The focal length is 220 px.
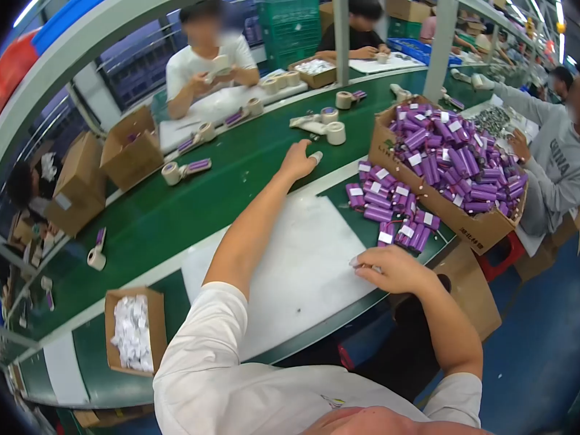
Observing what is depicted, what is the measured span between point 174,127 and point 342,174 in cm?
71.5

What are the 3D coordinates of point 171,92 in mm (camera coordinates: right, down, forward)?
(-582, -597, 841)

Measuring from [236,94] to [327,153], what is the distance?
0.543 m

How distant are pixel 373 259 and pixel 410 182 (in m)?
0.235

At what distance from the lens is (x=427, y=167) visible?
16.40 inches

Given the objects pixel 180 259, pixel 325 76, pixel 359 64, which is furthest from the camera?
pixel 359 64

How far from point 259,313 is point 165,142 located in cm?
74.8

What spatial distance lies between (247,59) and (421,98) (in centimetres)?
84.2

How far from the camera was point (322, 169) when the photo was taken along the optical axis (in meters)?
0.626

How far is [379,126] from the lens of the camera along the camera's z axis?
458mm

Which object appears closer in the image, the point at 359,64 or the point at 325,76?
the point at 325,76

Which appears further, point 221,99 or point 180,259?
point 221,99

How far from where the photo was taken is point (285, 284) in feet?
1.406

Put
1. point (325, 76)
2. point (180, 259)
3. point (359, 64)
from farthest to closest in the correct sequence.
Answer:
point (359, 64) → point (325, 76) → point (180, 259)

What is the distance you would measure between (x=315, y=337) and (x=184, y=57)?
1.163 m

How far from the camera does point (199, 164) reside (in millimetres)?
667

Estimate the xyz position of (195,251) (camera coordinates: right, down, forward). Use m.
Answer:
(-0.234, 0.083, 0.510)

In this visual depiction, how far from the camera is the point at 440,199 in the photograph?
0.429 metres

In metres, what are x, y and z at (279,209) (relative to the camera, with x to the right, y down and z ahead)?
(-0.023, -0.017, 0.475)

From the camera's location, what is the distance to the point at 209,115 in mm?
819

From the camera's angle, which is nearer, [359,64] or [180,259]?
[180,259]

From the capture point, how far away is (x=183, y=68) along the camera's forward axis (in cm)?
77.2

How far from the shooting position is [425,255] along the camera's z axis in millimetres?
454
